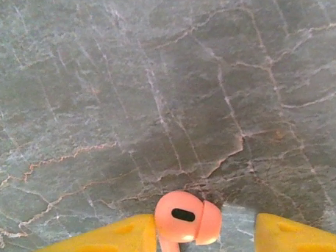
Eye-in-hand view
fingertip line-up move for the pink earbud seen at (185, 219) (millimeters; use signs: + is right and down) = -7, -3
